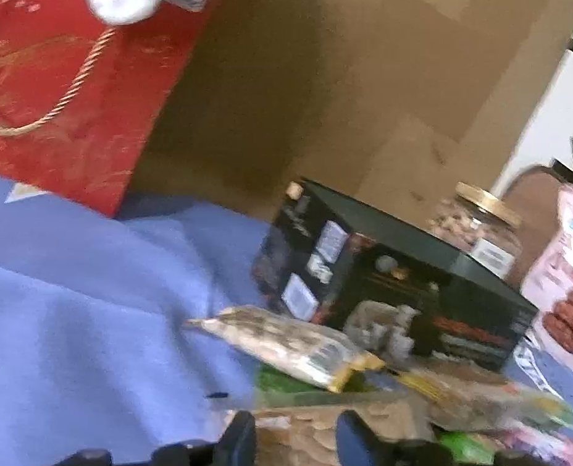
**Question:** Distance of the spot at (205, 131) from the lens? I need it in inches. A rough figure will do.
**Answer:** I'd estimate 18 in.

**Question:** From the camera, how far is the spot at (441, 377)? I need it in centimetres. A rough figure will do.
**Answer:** Approximately 25 cm.

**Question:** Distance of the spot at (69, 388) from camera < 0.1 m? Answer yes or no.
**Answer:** No.

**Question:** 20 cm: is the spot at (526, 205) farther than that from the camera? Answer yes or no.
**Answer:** Yes.

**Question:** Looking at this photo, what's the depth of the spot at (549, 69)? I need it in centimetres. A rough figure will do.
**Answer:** The camera is 50 cm from the spot at (549, 69).

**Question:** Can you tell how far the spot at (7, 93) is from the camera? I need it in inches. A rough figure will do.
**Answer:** Roughly 11 in.

